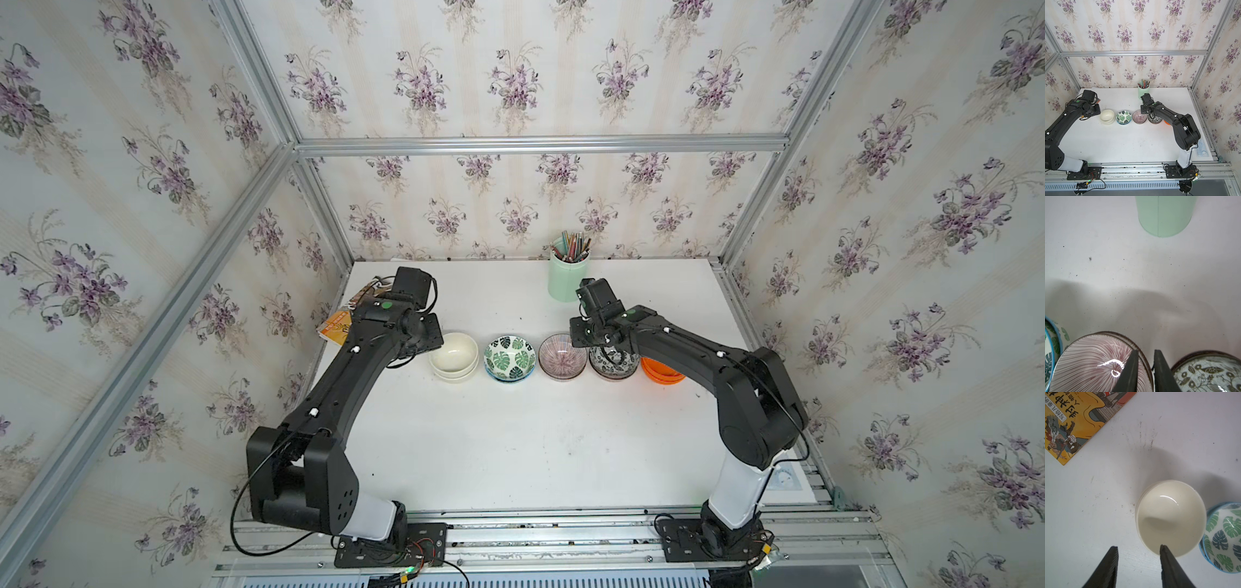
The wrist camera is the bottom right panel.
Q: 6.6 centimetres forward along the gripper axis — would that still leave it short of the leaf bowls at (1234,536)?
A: yes
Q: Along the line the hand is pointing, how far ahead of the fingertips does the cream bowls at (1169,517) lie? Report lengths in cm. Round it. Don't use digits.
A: eleven centimetres
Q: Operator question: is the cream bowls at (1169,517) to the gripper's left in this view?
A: no
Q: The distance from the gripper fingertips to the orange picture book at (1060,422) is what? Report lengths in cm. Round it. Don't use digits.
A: twenty-eight centimetres
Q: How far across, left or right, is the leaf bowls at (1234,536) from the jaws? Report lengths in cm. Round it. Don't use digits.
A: right: twenty-one centimetres
